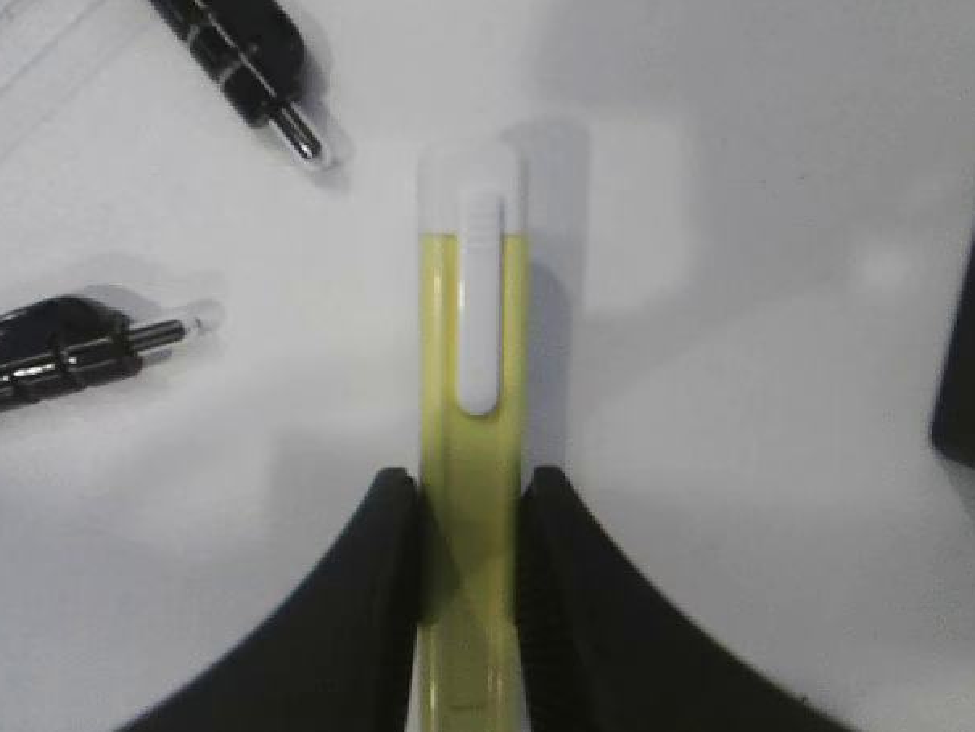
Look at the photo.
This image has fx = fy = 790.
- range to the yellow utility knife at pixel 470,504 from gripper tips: 0.4in
